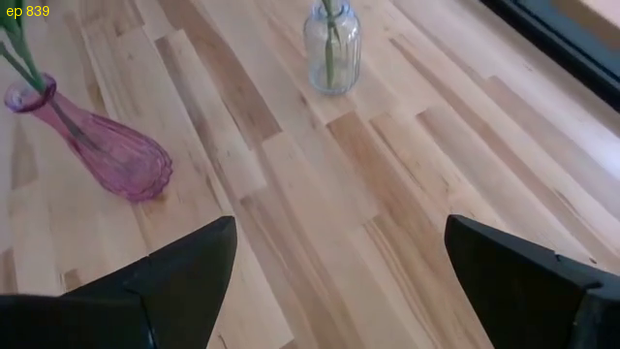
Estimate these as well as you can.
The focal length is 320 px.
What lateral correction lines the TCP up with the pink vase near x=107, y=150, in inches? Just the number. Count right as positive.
-7.9
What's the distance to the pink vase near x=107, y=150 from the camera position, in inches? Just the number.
11.2
